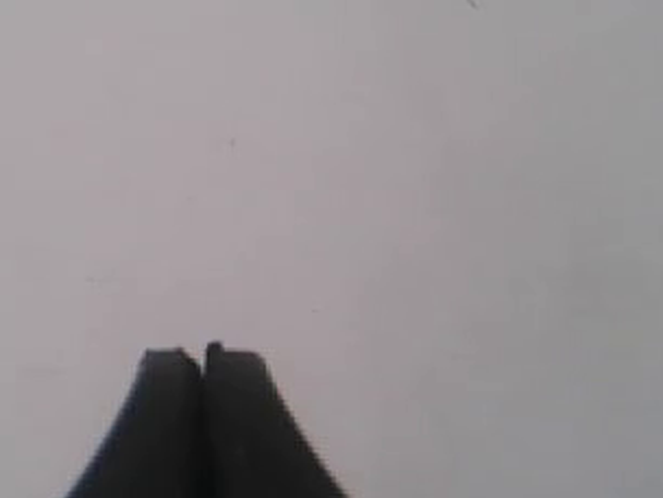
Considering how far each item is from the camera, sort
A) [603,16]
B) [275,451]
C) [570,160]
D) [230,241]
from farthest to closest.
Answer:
[603,16], [570,160], [230,241], [275,451]

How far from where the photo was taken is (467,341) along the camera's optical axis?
11.98 inches

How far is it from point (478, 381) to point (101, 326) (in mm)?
102

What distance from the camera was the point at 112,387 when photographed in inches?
11.07

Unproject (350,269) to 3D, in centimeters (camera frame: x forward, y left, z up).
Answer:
(31.9, -0.5, -0.6)

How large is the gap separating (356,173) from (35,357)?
0.396 ft

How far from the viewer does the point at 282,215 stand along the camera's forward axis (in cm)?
33.3

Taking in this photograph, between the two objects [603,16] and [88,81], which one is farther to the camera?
[603,16]

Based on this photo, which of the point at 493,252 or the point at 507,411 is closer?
the point at 507,411

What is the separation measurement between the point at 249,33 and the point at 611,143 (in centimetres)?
13.4

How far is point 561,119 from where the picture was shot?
0.377 m

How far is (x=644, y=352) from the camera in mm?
307

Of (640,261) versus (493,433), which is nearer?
(493,433)

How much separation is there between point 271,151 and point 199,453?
26.4 centimetres

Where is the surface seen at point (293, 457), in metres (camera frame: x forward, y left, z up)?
(0.095, 0.003, -0.018)

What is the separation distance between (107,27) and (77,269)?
0.127 metres

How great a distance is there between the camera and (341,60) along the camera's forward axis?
1.286 feet

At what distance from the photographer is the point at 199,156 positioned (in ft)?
1.146

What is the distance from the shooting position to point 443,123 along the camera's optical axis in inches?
14.60

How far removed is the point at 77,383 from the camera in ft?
0.924

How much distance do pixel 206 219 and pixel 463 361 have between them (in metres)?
0.087

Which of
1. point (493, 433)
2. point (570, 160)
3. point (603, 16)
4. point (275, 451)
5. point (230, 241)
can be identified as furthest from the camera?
point (603, 16)

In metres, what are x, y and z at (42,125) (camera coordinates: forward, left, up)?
(0.354, 0.098, 0.041)
